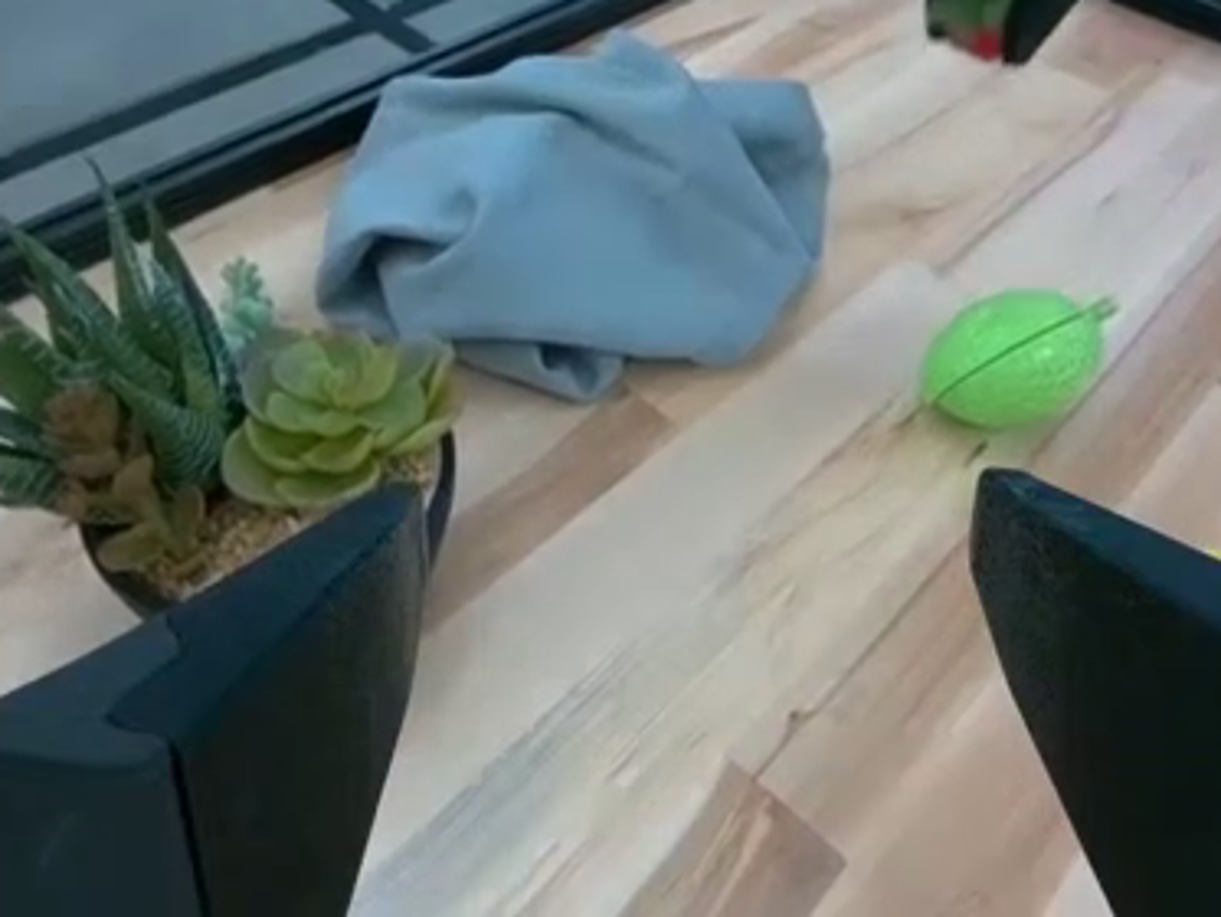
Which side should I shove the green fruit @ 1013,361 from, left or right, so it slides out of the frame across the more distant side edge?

Right.

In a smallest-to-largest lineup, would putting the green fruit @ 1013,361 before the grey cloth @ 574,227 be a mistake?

No.

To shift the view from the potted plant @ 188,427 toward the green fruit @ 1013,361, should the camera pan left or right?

Right.

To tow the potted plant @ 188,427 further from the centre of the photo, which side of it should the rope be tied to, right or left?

Left.

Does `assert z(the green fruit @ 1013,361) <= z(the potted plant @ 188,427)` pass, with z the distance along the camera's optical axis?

No.

